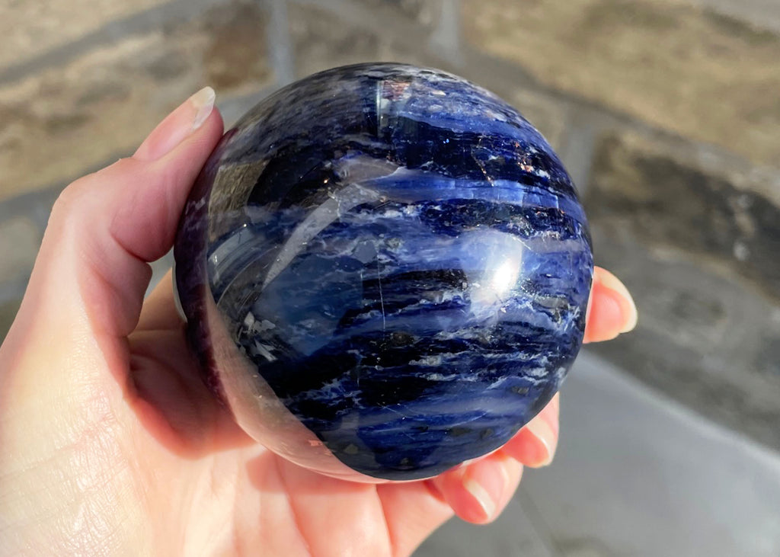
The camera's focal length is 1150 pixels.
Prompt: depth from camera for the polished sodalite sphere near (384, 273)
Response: The depth is 20.3 cm.

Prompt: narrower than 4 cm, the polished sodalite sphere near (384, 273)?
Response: no

